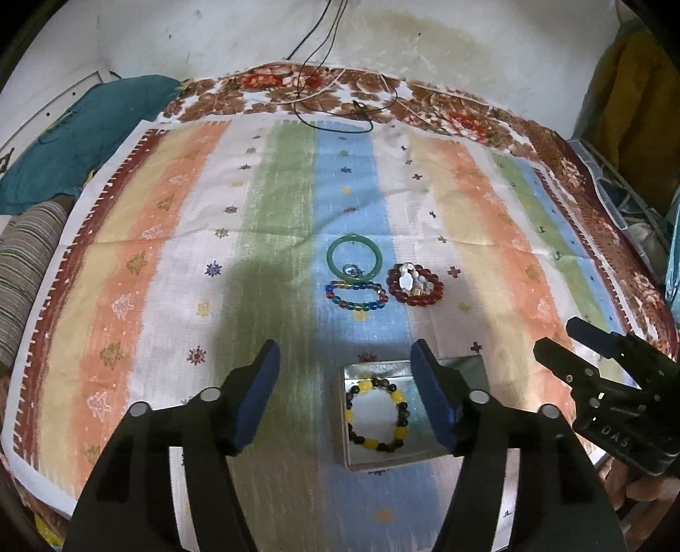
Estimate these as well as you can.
**Question:** Am I right that the surface at x=294, y=289 is closer to the camera than the surface at x=539, y=266, or not?
[A] Yes
[B] No
**Answer:** [A]

**Question:** Am I right that the surface at x=210, y=215 is closer to the camera than the surface at x=205, y=136, or not?
[A] No
[B] Yes
**Answer:** [B]

**Question:** Am I right that the surface at x=392, y=233 is closer to the camera than the surface at x=430, y=126, or not?
[A] No
[B] Yes
**Answer:** [B]

**Question:** What depth does the camera see the surface at x=470, y=231 at?
[A] 41.2 cm
[B] 84.4 cm
**Answer:** [A]

**Question:** Please estimate how far the surface at x=539, y=266 lies from the surface at x=210, y=215.
[A] 13.5 cm
[B] 6.4 cm
[C] 28.2 cm
[D] 59.2 cm
**Answer:** [D]

